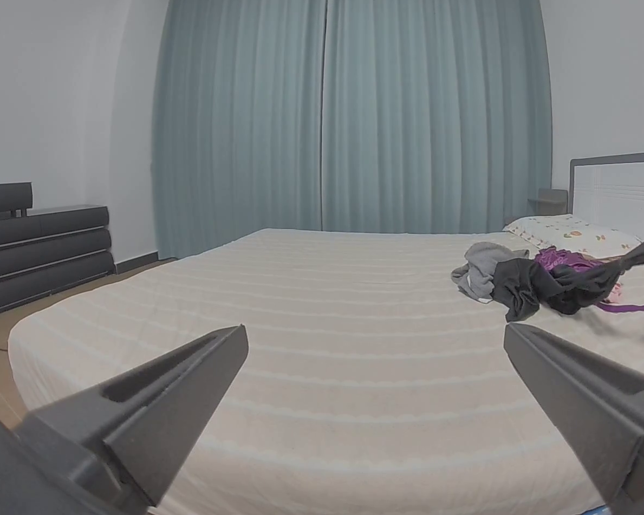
Would you say the spot at (162, 50) sits under 4 meters away from the camera? Return a boolean. True
What depth does the camera see the spot at (553, 147) at? (in m) Tell me briefly. The spot at (553, 147) lies at roughly 1.43 meters from the camera.
The spot at (249, 188) is less than 0.86 meters from camera, true? Return a boolean. False
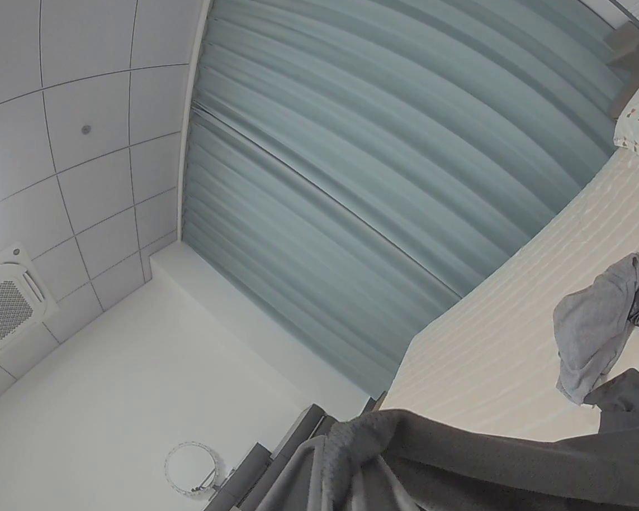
Would you say the spot at (143, 356) sits under 1 meter away from the camera? Return a boolean. False
What depth does the camera see the spot at (75, 407) at? (in m) Tell me briefly. The spot at (75, 407) lies at roughly 2.08 meters from the camera.
The spot at (258, 359) is less than 6.3 meters from camera, true? Return a boolean. True
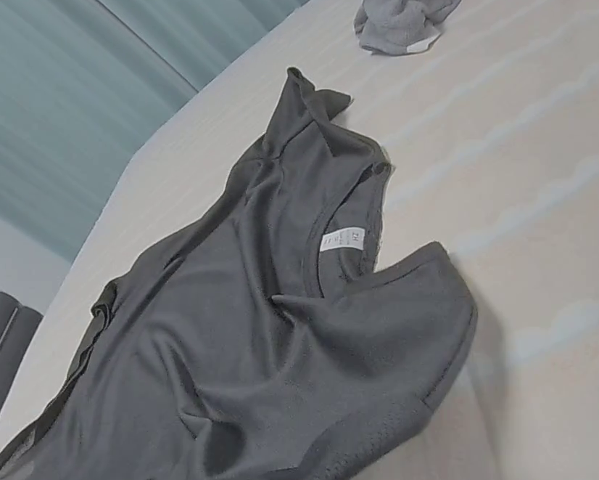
Would you say the spot at (408, 240) sits under 0.44 meters away from the camera? Return a boolean. True
What depth does the camera see the spot at (138, 83) at? (in m) Tell me briefly. The spot at (138, 83) lies at roughly 1.63 meters from the camera.
The spot at (415, 452) is less than 0.3 meters from camera, true? Return a boolean. True
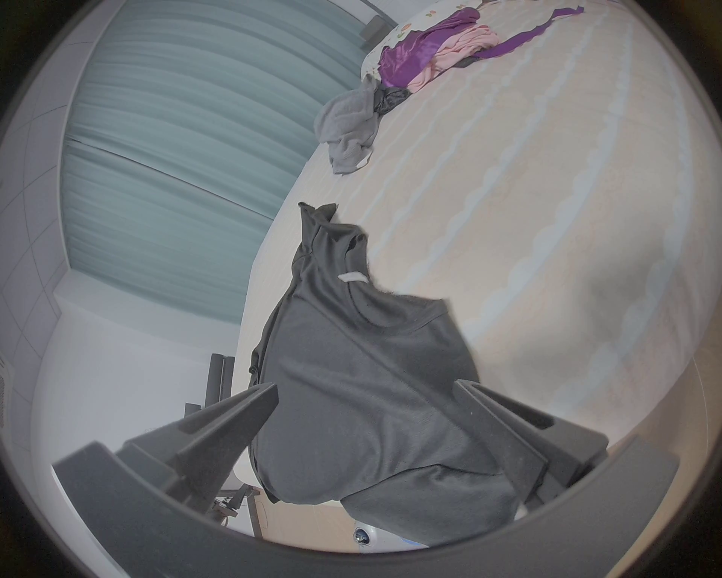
Would you say the spot at (416, 146) sits under 0.1 meters away from the camera? Return a boolean. False
What depth does the camera see the spot at (464, 283) at? (in m) Tell me briefly. The spot at (464, 283) lies at roughly 0.14 meters from the camera.
The spot at (497, 316) is less than 0.059 meters from camera, true? Return a boolean. False
